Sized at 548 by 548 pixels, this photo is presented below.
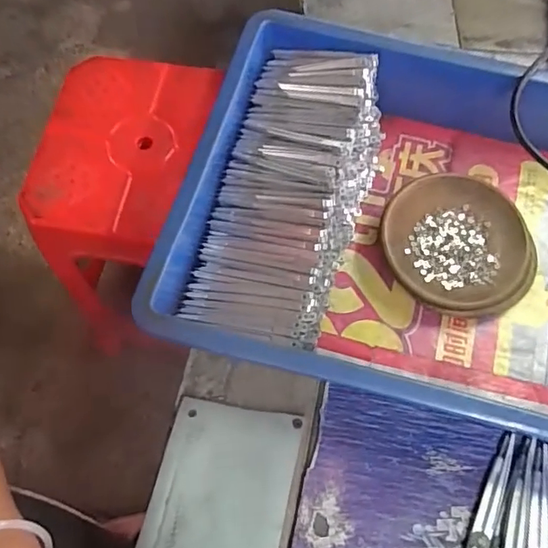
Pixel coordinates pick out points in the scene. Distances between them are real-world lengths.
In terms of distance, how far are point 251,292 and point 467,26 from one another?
0.37 meters

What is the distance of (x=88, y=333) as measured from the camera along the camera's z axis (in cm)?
101.8

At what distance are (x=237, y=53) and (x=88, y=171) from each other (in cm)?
32.8

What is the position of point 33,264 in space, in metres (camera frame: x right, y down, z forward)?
(-0.502, -0.019, 1.101)

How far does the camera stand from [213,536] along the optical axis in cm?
34.8

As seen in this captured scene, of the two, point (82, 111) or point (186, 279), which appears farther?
point (82, 111)

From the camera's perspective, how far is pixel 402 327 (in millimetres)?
403

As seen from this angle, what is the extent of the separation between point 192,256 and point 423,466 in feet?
0.76

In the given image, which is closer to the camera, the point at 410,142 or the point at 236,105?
the point at 236,105

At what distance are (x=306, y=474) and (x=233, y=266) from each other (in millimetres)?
158

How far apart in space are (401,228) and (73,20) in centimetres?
135.3

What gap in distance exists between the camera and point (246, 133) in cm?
41.6

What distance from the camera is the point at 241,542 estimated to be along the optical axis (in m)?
0.35

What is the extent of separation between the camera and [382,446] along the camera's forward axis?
374 mm

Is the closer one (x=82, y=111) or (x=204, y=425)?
(x=204, y=425)

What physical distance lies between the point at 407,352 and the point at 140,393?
69.4cm

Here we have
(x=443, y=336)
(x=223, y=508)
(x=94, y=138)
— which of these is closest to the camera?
(x=223, y=508)

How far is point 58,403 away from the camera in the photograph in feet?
3.25

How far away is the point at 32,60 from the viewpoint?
1.29m

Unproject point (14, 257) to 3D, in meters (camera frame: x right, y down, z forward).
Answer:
(-0.550, -0.035, 1.119)

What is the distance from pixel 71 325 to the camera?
3.375 ft

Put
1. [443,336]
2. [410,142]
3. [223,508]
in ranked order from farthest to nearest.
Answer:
1. [410,142]
2. [443,336]
3. [223,508]

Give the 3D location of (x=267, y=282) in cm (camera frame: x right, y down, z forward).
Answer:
(-0.4, 0.6, 36.8)
